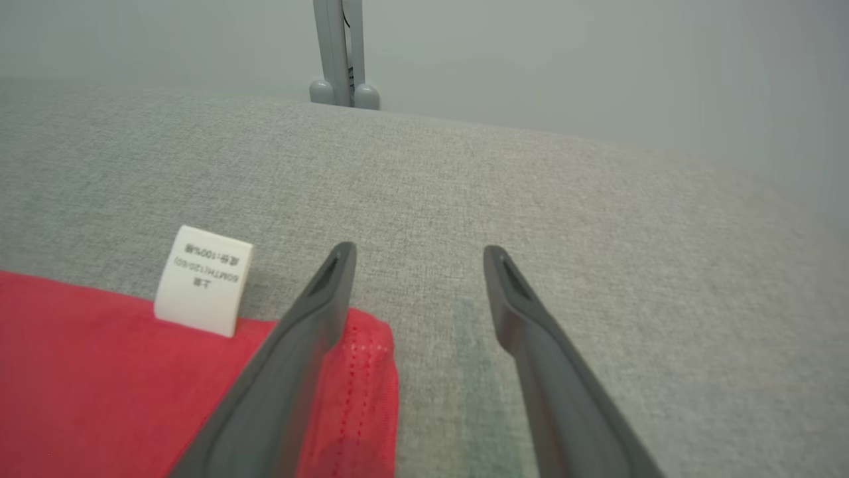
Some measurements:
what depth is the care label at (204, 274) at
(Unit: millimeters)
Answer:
98 millimeters.
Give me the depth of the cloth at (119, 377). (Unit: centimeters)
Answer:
8.9 centimeters.
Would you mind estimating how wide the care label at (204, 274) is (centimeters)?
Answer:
2.5 centimeters.
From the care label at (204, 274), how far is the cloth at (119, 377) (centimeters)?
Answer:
3.7 centimeters.
